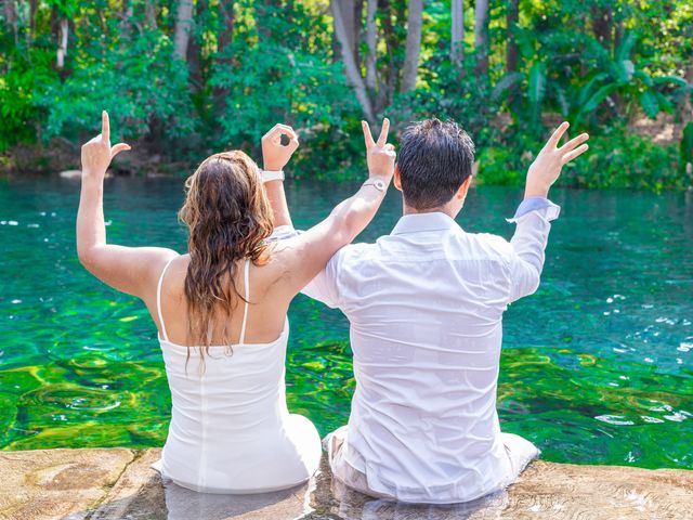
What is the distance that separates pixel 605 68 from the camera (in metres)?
20.4

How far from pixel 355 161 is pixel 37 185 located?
27.0ft

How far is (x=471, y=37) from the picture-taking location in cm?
3131

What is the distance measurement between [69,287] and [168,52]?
44.3 ft

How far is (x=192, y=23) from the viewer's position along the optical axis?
21.7 m

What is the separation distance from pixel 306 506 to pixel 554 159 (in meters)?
1.52

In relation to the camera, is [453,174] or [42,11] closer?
[453,174]

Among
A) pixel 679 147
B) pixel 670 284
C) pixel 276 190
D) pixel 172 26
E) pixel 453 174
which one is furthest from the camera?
pixel 172 26

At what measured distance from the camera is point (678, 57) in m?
21.1

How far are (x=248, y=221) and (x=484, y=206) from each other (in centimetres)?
1310

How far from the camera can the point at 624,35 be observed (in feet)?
68.3

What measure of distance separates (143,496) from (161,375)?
3.05 metres

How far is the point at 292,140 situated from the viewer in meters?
3.32

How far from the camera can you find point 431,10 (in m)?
27.9

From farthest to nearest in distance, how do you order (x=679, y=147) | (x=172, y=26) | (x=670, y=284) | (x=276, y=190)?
(x=172, y=26) → (x=679, y=147) → (x=670, y=284) → (x=276, y=190)

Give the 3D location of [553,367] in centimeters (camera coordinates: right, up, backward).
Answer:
(151, -79, -623)

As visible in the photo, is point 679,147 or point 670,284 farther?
point 679,147

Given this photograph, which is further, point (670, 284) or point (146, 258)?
point (670, 284)

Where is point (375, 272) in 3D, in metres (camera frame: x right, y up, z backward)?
(0.09, -0.04, -2.82)

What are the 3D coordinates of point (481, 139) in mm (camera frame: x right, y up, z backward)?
(3432, 3074, -21734)

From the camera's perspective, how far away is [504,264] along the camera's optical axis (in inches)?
112

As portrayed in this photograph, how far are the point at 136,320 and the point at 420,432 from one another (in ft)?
17.3

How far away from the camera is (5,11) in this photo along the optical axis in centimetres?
2233
